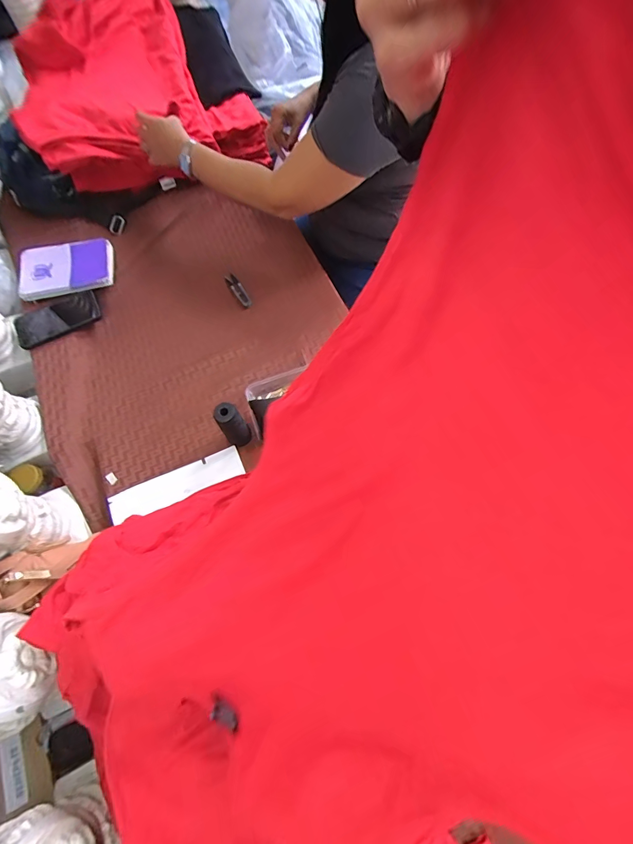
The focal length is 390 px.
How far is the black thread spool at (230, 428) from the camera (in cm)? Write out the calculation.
Edges: (219, 403), (246, 445)
True span: about 8.3 cm
Span in pixels = sqrt((246 - 219)^2 + (445 - 403)^2) = 50 px
Distance from the camera = focal length * true span / span in pixels = 390 * 8.3 / 50 = 64.7 cm
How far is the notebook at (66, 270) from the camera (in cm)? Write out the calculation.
Edges: (18, 277), (114, 261)
True span: about 20.4 cm
Span in pixels = sqrt((114 - 18)^2 + (277 - 261)^2) = 97 px
Distance from the camera = focal length * true span / span in pixels = 390 * 20.4 / 97 = 82.0 cm
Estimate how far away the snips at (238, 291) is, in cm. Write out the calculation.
Edges: (227, 274), (249, 308)
True span: about 8.4 cm
Span in pixels = sqrt((249 - 227)^2 + (308 - 274)^2) = 40 px
Distance from the camera = focal length * true span / span in pixels = 390 * 8.4 / 40 = 81.9 cm
